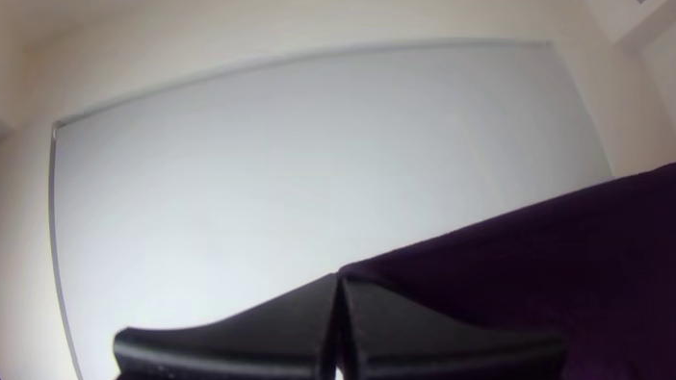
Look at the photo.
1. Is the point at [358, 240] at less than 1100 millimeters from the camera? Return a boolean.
True
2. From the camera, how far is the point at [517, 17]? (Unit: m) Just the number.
0.821
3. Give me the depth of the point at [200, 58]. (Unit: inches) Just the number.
28.9
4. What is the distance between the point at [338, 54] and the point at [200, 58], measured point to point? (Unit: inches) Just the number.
13.6
